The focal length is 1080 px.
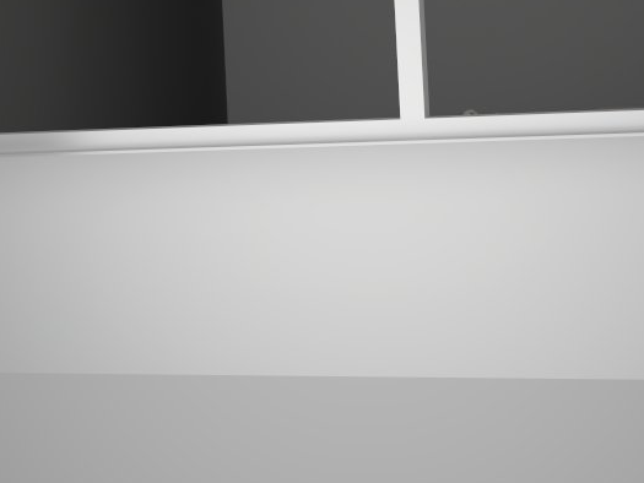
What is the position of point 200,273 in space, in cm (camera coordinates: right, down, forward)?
(-45, 11, 410)

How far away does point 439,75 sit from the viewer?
9.08 m

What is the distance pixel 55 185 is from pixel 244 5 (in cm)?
553

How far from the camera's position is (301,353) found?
4054 millimetres

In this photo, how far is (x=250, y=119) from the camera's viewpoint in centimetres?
955

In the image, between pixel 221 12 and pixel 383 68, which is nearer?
pixel 383 68

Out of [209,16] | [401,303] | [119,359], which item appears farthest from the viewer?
[209,16]

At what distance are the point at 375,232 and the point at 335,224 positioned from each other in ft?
0.49

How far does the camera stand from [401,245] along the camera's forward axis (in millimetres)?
3894

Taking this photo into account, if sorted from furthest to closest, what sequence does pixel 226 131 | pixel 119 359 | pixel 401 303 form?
pixel 119 359 → pixel 401 303 → pixel 226 131

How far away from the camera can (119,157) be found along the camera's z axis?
161 inches

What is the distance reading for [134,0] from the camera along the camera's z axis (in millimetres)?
10984

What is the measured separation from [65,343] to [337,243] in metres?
1.14

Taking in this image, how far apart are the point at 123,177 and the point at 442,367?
1360 millimetres

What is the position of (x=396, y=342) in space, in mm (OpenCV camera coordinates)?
(267, 352, 3957)

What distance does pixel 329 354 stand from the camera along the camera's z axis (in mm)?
4027

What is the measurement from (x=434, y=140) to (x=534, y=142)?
0.44 metres

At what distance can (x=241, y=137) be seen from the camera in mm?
3638

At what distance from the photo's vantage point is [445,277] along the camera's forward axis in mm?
3874

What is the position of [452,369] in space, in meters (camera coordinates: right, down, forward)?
(0.46, 0.44, 3.93)

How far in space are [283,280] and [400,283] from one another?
1.41ft

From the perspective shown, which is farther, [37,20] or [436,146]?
[37,20]
